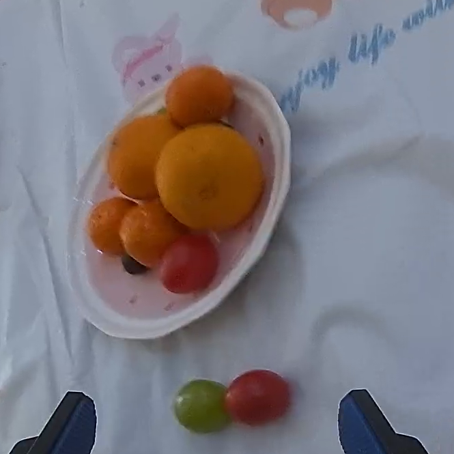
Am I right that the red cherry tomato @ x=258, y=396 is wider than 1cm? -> yes
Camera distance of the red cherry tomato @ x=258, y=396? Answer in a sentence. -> The camera sees the red cherry tomato @ x=258, y=396 at a depth of 20.5cm.
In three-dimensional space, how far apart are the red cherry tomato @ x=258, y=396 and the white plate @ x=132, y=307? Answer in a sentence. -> The direct distance between the red cherry tomato @ x=258, y=396 and the white plate @ x=132, y=307 works out to 12.1cm.
